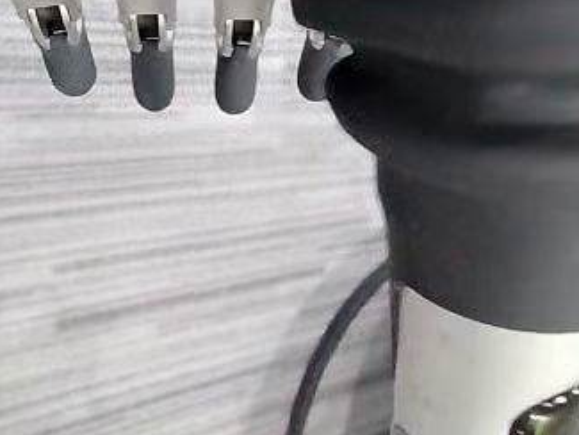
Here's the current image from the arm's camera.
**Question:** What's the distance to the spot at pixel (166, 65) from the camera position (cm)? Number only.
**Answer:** 17.7

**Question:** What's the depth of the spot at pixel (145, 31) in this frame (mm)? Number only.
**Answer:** 158

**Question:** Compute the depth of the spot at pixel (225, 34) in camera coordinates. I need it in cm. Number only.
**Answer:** 15.7

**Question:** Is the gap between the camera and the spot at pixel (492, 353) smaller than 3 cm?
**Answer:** No.

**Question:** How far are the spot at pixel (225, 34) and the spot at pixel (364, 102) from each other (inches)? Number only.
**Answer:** 4.0

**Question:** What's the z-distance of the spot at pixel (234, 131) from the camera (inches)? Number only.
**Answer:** 23.1

